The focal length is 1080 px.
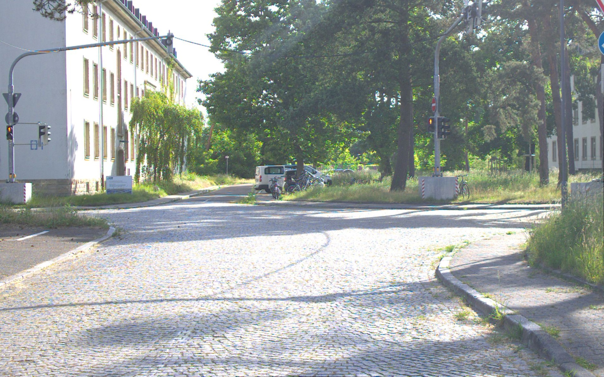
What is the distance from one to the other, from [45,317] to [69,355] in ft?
8.20

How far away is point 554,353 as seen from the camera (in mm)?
8375

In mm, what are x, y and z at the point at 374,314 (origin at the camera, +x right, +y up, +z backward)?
(783, -1355, -11346)

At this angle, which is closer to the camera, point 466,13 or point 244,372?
point 244,372

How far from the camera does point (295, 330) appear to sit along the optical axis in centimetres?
1012

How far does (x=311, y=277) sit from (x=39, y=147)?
137 feet

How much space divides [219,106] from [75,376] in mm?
55934

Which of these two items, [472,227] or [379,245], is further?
[472,227]

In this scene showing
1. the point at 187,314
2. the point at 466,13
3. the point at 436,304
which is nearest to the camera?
the point at 187,314

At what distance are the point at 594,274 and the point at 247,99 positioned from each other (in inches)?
2009

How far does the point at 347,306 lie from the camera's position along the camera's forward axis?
11.8 metres

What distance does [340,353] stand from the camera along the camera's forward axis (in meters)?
8.90

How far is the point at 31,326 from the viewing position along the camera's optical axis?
34.7 ft

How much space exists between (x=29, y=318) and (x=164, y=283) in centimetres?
311

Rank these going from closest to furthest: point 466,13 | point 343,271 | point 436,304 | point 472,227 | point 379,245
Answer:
point 436,304, point 343,271, point 379,245, point 472,227, point 466,13

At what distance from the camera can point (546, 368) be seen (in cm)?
840

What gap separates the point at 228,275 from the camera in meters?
15.0

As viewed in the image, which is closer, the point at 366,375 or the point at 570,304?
the point at 366,375

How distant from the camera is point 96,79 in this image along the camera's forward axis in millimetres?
60254

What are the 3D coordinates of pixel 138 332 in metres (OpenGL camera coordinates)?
(-1.49, -1.35, -9.91)

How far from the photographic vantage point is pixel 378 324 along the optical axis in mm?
10686

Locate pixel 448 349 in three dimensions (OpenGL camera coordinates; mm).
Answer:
(1276, -1404, -9250)

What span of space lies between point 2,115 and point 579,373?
49.6 meters
